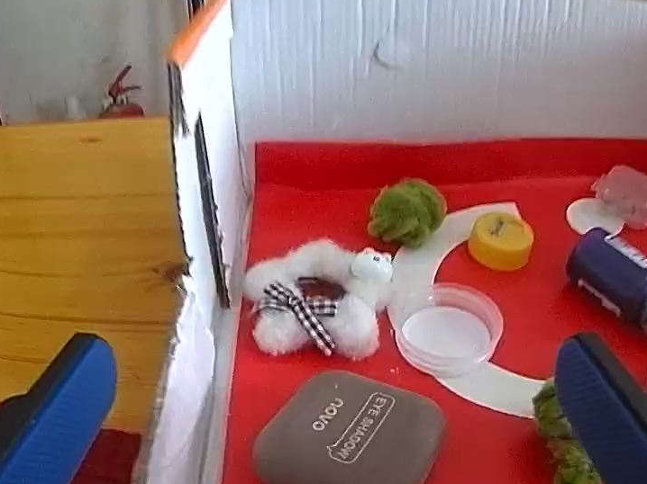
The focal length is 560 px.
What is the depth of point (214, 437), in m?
0.160
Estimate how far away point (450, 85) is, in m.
0.248
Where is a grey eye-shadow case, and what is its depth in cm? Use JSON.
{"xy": [350, 449], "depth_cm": 14.3}
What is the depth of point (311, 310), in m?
0.195
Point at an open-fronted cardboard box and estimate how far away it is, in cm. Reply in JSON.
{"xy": [478, 62], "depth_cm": 24.1}
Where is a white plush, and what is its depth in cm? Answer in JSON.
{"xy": [312, 296], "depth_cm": 20.3}
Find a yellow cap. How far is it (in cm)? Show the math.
Position in the image: (501, 239)
Opposite edges: (472, 231), (531, 251)
Size in pixels = √((531 − 472)² + (251 − 231)²) = 62 px
True size ≈ 2.6 cm
Depth = focal length × true size / size in pixels = 560 × 2.6 / 62 = 23.5 cm
